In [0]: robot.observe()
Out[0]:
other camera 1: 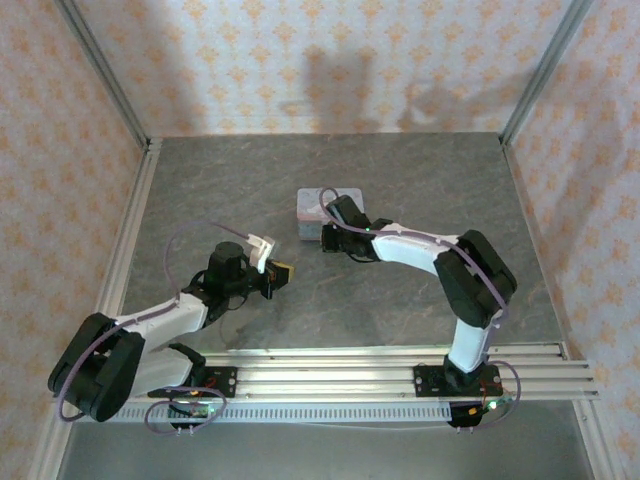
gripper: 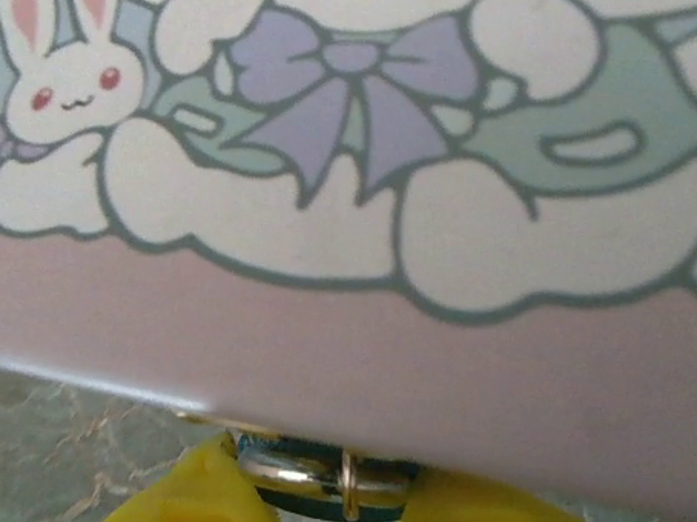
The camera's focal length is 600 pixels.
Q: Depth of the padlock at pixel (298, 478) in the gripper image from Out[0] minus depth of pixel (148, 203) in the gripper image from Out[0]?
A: 2.1 centimetres
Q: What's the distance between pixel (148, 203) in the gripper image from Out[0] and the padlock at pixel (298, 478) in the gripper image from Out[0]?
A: 4.1 centimetres
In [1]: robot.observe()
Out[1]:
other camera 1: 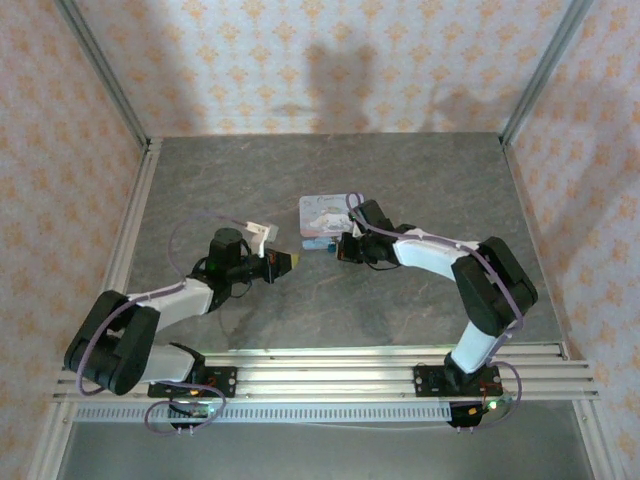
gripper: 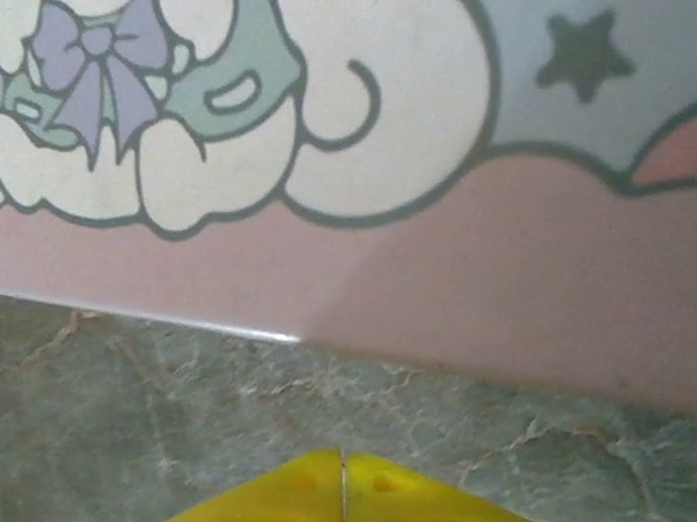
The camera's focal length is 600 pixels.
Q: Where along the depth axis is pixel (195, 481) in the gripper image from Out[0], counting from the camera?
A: 7.7 centimetres
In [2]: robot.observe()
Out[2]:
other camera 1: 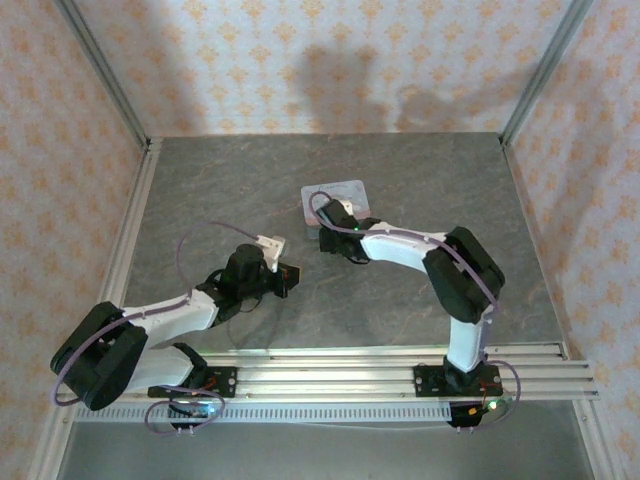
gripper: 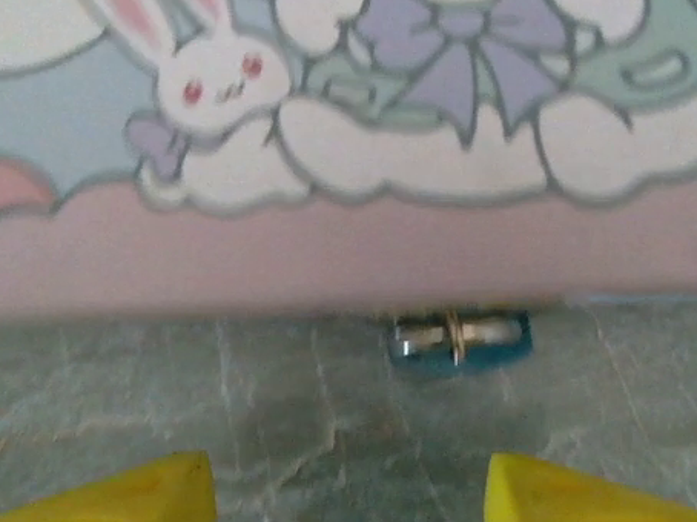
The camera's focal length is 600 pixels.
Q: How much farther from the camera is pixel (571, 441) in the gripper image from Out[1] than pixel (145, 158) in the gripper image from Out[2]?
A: 5.1 centimetres
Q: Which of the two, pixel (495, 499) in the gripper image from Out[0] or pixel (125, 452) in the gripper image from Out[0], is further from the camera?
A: pixel (125, 452) in the gripper image from Out[0]
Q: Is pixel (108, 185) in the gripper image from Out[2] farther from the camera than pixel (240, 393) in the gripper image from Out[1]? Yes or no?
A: no
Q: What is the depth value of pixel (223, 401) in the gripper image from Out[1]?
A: 15.4 centimetres
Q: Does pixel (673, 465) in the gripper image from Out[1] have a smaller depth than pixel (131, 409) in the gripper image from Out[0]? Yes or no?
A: yes
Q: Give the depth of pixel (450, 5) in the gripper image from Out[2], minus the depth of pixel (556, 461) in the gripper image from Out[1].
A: -5.4 centimetres
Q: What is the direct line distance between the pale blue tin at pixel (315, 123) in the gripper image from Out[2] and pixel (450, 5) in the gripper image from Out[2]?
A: 1.8 centimetres
